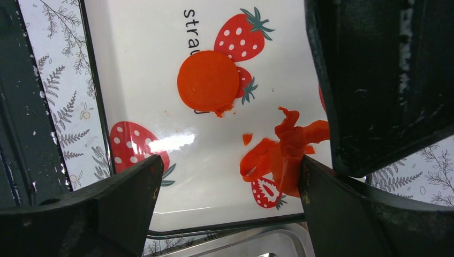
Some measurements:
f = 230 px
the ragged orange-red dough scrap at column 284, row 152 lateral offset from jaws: Right by 3.2 centimetres
